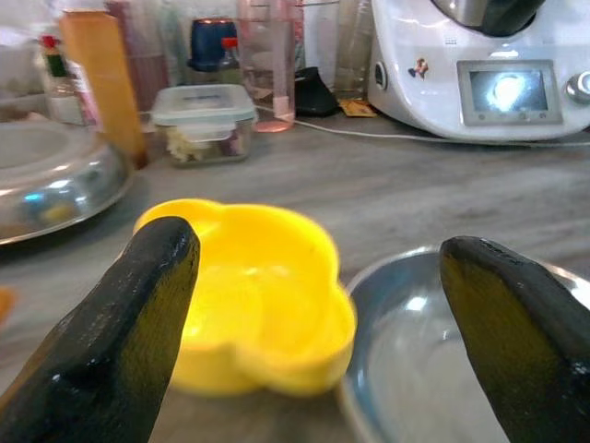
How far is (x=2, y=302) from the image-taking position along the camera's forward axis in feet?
0.678

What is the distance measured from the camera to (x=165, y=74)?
0.518 meters

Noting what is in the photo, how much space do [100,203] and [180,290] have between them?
0.256m

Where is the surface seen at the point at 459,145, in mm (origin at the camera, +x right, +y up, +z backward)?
(212, 97, -479)

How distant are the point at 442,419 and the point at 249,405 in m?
0.088

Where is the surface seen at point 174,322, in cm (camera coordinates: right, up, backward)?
(-2.7, -2.3, -8.2)

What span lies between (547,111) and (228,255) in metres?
0.436

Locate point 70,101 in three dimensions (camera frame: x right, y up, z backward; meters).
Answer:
(-0.270, 0.142, -0.442)

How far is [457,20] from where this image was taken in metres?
0.477

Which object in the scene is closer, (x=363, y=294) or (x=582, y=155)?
(x=363, y=294)

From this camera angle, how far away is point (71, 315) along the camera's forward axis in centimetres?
6.3

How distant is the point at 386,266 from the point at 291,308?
0.199 ft

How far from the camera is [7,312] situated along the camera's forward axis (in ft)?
0.693

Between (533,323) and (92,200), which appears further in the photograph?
(92,200)

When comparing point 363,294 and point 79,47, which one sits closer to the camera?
point 363,294

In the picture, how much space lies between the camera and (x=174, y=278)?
0.080 metres

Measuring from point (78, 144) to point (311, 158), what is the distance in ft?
0.786

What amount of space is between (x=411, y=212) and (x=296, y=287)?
0.162 metres

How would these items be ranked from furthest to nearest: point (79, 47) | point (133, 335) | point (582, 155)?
point (582, 155), point (79, 47), point (133, 335)

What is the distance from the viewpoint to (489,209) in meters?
0.334

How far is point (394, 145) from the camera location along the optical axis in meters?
0.481

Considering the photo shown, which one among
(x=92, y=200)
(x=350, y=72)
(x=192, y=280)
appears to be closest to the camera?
(x=192, y=280)

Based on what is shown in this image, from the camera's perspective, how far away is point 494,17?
0.445 metres
